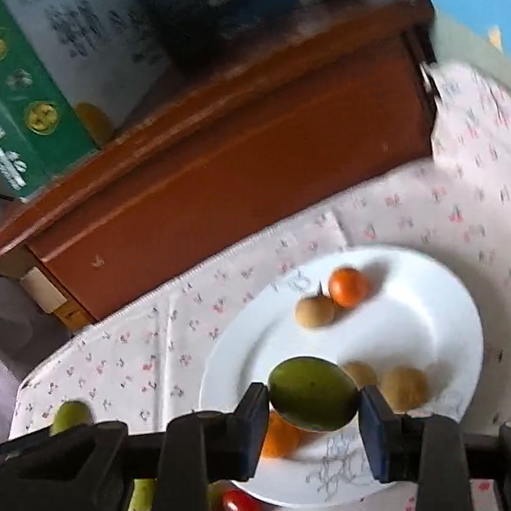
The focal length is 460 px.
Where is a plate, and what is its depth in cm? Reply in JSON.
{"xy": [420, 319], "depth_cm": 30.1}
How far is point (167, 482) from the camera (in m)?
0.068
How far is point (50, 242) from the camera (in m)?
0.414
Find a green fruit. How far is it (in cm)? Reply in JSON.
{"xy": [312, 393], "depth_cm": 13.7}
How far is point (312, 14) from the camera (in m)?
0.401
